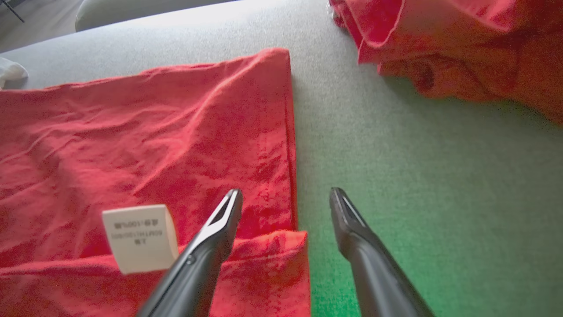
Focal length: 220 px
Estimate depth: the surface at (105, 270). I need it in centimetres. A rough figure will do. 10 cm.
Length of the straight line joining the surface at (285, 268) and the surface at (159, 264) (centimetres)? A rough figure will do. 6 cm.
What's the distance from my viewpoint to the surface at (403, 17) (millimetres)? 92 mm.
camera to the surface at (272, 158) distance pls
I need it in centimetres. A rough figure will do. 12 cm.
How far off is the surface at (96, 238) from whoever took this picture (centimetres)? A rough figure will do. 11 cm.
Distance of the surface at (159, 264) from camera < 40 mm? Nope.
